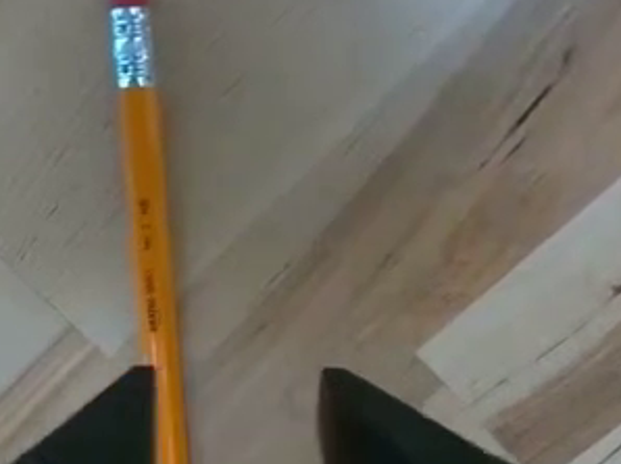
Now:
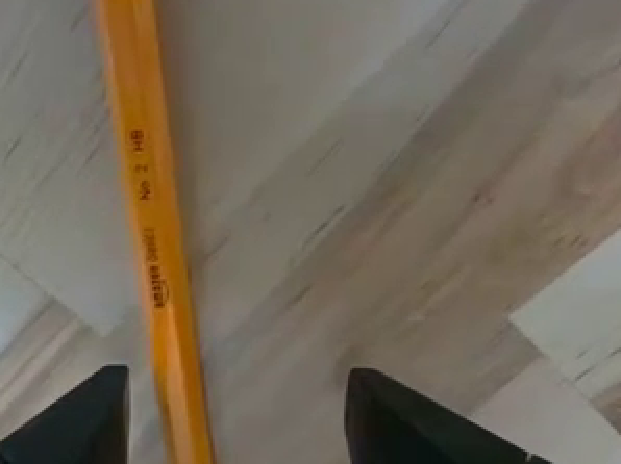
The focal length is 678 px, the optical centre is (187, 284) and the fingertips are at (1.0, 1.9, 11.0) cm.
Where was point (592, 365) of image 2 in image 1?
[482, 394]
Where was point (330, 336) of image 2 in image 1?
[284, 360]
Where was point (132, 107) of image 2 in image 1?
[141, 184]
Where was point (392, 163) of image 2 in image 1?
[323, 233]
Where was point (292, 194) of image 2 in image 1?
[254, 251]
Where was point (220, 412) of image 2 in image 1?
[196, 423]
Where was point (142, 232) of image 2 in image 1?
[143, 273]
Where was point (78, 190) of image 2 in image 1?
[97, 243]
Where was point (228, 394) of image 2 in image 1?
[203, 407]
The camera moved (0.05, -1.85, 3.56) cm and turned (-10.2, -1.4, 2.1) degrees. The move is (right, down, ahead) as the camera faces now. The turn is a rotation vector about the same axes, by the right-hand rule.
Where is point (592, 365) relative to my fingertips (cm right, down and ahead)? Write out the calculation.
Match in image 1: (482, 394)
Lens distortion: small
Without the rotation = (482, 394) rotated by (10.2, 1.4, -2.1) degrees = (500, 262)
Shift in y = 262 − 365 = -103 px
Pixels from centre = 262 − 284 = -22 px
Depth = (focal length × move down − pixels from centre × move ahead) / shift = (678 × (-1.85) − (-22) × 3.56) / (-103) = (-1254.3 − (-78.32)) / (-103) = -1175.98 / (-103) = 11.4 cm
Right of the camera = (x − centre x) × depth / focal length = (592 − 187) × 11.4 / 678 = 6.8 cm
Down from the camera = (y − centre y) × depth / focal length = (365 − 284) × 11.4 / 678 = 1.4 cm
Offset = (right, down, depth) − fingertips = (6.8, 1.4, 11.4) − (1.0, 1.9, 11.0) = (5.8, -0.5, 0.4) cm
Between the fingers? no
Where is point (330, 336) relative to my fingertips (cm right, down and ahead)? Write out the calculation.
Match in image 1: (284, 360)
Lens distortion: small
Without the rotation = (284, 360) rotated by (10.2, 1.4, -2.1) degrees = (301, 235)
Shift in y = 235 − 336 = -101 px
Pixels from centre = 235 − 284 = -49 px
Depth = (focal length × move down − pixels from centre × move ahead) / shift = (678 × (-1.85) − (-49) × 3.56) / (-101) = (-1254.3 − (-174.44)) / (-101) = -1079.86 / (-101) = 10.7 cm
Right of the camera = (x − centre x) × depth / focal length = (330 − 187) × 10.7 / 678 = 2.3 cm
Down from the camera = (y − centre y) × depth / focal length = (336 − 284) × 10.7 / 678 = 0.8 cm
Offset = (right, down, depth) − fingertips = (2.3, 0.8, 10.7) − (1.0, 1.9, 11.0) = (1.3, -1.1, -0.3) cm
Between the fingers? maybe
